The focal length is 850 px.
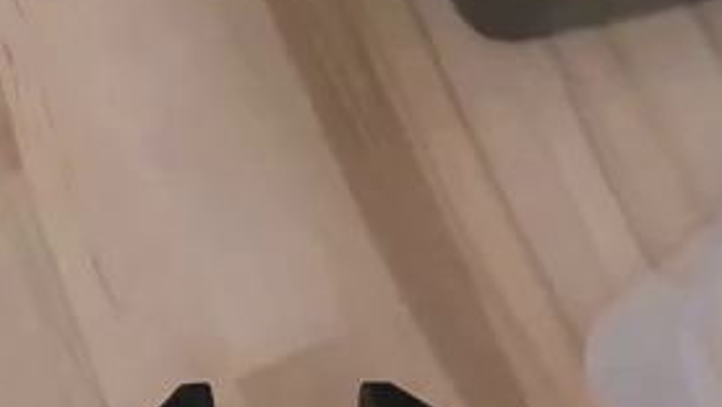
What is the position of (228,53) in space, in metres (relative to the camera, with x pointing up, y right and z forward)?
(0.058, -0.053, 0.330)

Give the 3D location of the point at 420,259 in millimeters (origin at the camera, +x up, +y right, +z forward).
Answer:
(-21, 21, 319)

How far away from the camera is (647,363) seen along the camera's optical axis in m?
0.317

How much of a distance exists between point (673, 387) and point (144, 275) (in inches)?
7.63

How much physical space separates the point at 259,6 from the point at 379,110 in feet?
0.206

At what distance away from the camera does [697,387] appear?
317 millimetres

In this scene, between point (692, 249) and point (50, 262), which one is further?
point (692, 249)

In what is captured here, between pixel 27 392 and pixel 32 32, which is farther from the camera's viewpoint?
pixel 32 32

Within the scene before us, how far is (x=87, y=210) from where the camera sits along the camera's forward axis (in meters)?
0.310

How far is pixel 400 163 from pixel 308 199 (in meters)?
0.037

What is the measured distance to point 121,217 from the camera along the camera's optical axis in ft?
1.020

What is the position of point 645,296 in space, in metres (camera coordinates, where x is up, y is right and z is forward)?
(-0.034, 0.100, 0.323)

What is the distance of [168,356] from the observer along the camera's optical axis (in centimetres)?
30.1

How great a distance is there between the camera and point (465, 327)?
1.031ft

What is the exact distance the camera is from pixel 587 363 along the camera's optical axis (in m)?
0.315

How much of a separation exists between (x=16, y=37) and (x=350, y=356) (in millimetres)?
180

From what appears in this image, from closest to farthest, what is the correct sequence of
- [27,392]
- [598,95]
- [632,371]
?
1. [27,392]
2. [632,371]
3. [598,95]

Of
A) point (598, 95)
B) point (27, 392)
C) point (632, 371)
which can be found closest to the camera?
point (27, 392)

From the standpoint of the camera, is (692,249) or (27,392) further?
(692,249)

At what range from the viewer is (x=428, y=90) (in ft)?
1.097

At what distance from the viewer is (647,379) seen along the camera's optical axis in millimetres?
316

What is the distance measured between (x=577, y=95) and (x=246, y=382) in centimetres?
16.4

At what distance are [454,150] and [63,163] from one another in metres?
0.149
